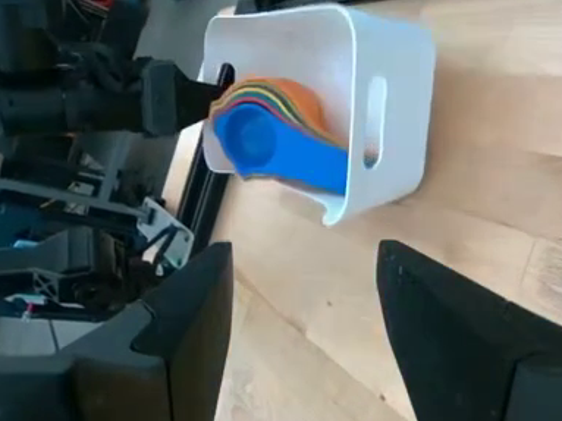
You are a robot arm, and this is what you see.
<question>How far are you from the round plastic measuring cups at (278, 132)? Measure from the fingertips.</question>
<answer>25.8 centimetres from the fingertips.</answer>
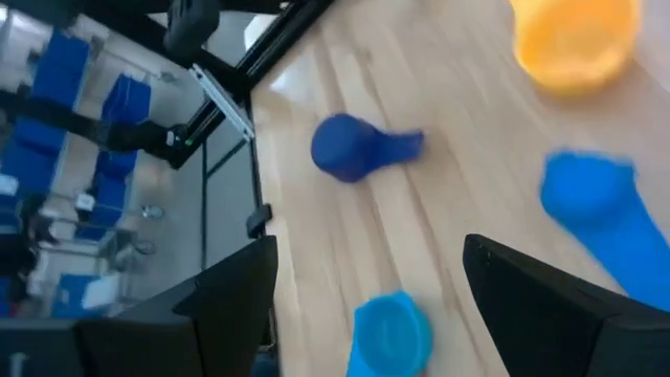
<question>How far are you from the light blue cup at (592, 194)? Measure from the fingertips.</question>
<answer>18.6 centimetres from the fingertips.</answer>
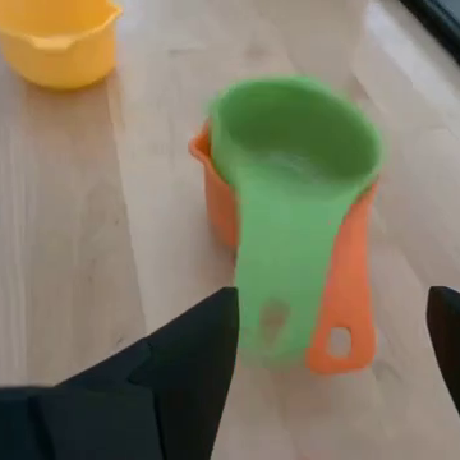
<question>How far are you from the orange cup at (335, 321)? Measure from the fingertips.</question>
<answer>4.3 centimetres from the fingertips.</answer>
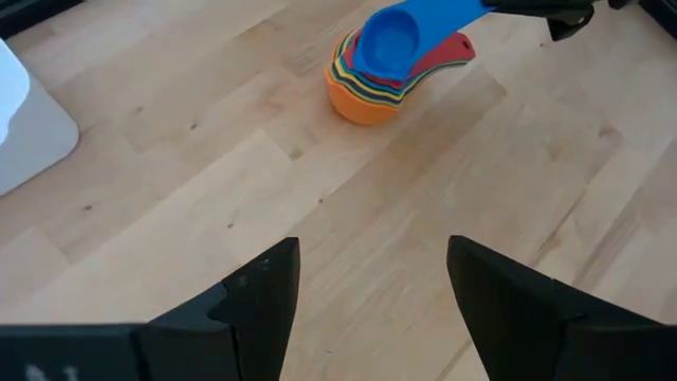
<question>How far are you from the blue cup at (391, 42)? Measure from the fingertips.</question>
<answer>22.0 centimetres from the fingertips.</answer>
